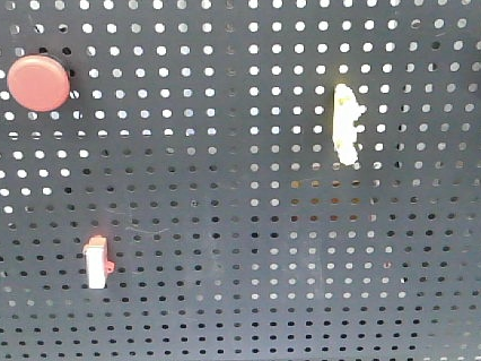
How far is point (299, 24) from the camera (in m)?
0.377
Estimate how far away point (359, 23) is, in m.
0.377
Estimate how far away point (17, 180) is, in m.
0.422
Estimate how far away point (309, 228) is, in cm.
45.0
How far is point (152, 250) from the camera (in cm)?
45.6
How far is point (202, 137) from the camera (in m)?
0.412
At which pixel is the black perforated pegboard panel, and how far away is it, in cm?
(159, 131), 40.8 cm
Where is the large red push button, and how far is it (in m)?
(38, 83), 0.364 m
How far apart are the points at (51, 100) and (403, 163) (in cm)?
25.9
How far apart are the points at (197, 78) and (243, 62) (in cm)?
3.5
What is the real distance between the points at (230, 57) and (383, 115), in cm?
12.0
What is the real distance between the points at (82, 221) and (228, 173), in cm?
12.3
